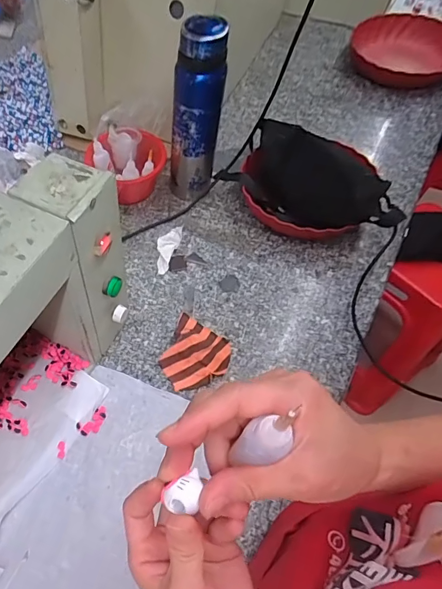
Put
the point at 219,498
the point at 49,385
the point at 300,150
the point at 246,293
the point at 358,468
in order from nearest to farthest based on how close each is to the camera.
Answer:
the point at 219,498
the point at 358,468
the point at 49,385
the point at 246,293
the point at 300,150

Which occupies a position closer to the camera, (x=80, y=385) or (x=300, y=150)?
(x=80, y=385)

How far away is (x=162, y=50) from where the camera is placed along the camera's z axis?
829 millimetres

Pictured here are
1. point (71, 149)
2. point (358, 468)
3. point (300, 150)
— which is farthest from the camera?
point (71, 149)

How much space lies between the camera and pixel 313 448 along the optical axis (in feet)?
0.700

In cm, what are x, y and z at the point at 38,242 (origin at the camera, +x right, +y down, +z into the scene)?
(-17.8, -4.8, 37.9)

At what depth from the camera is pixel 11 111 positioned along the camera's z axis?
3.004ft

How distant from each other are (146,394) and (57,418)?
0.459 ft

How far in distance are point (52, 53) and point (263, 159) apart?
1.409ft

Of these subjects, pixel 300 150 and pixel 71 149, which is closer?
pixel 300 150

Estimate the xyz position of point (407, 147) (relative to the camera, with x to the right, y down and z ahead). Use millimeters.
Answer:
(356, -276, 1021)

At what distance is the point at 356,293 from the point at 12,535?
66.4 centimetres

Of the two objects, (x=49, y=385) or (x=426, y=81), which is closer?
(x=49, y=385)

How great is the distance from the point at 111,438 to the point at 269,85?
918mm

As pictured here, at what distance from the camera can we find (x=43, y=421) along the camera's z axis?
1.753 feet

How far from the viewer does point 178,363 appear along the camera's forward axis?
2.060 feet

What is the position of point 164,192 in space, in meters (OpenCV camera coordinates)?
(-0.127, -0.194, 0.874)

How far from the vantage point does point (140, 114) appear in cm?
85.7

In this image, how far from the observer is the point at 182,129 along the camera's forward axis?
2.478 ft

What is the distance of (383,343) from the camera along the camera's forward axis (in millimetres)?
1559

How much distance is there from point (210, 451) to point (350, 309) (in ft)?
1.856

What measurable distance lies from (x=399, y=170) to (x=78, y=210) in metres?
0.749

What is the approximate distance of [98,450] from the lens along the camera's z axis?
1.758ft
